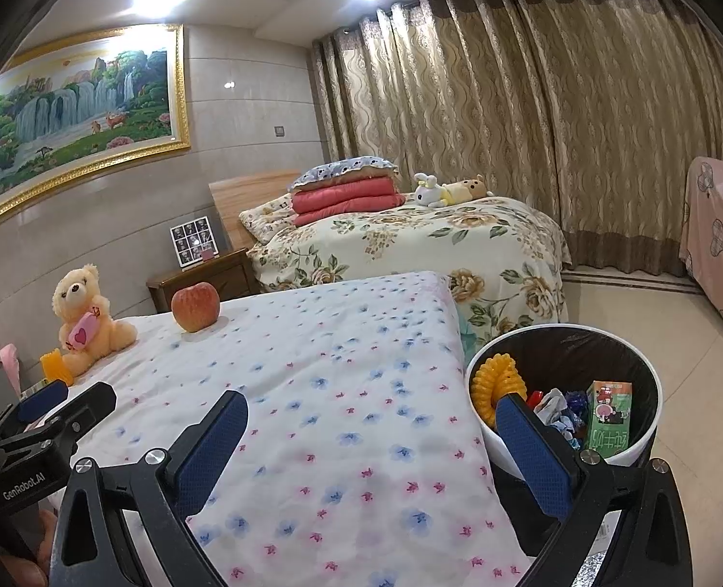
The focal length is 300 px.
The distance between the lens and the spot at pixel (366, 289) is forty-eight centimetres.
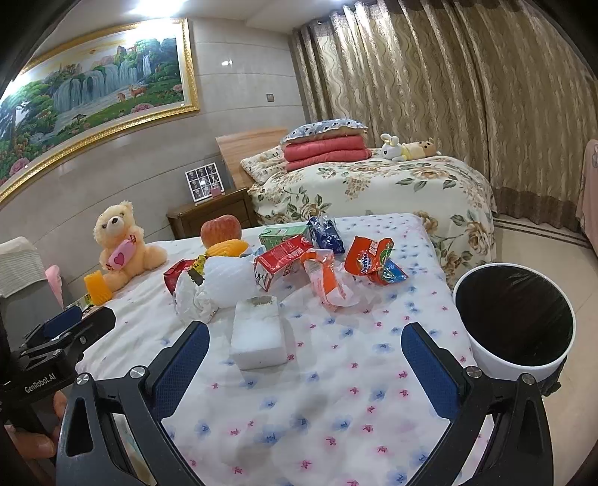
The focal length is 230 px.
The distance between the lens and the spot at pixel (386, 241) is twenty-seven centimetres.
